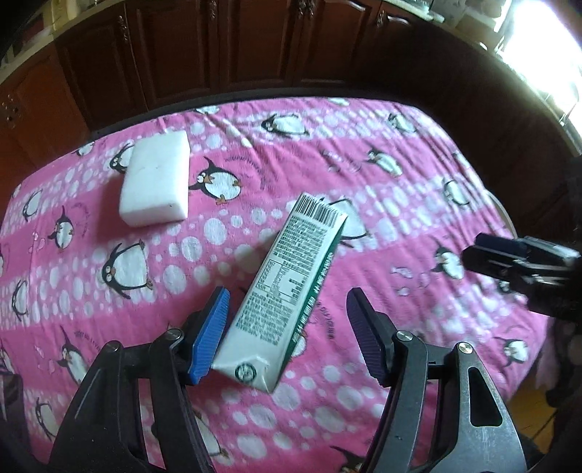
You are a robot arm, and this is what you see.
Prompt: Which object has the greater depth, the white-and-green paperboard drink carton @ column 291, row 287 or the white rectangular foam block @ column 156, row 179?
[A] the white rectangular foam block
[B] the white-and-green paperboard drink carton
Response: A

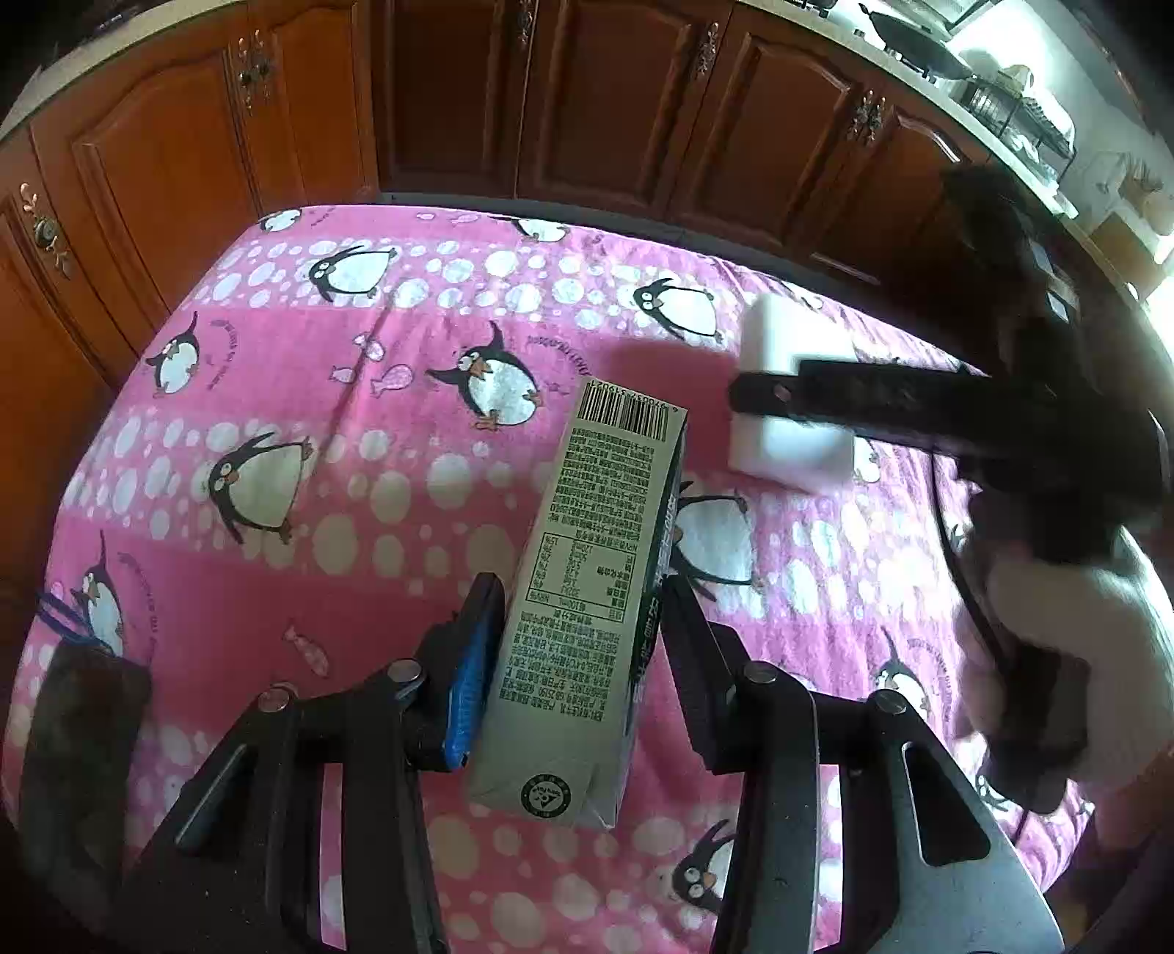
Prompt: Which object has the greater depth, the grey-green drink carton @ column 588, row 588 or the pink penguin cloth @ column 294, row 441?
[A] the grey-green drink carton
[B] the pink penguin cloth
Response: B

